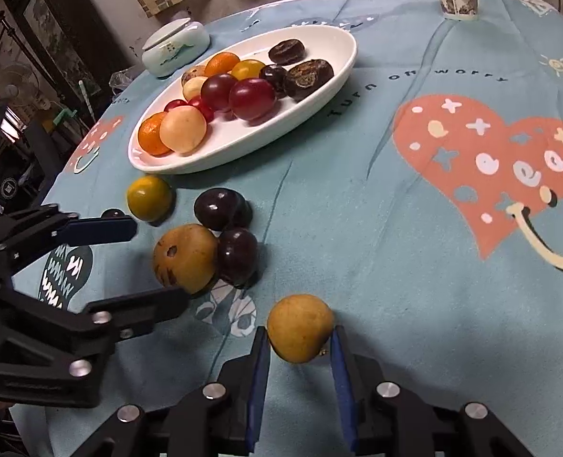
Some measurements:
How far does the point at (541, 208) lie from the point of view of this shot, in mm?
Approx. 122 millimetres.
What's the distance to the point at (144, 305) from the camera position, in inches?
Approx. 4.7 inches.
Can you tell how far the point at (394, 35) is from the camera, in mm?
Approx. 284 millimetres.
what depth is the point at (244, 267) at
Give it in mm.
Approx. 155 millimetres.
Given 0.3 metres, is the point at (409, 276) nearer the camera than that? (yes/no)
Yes.
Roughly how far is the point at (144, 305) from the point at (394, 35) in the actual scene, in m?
Approx. 0.375 metres.
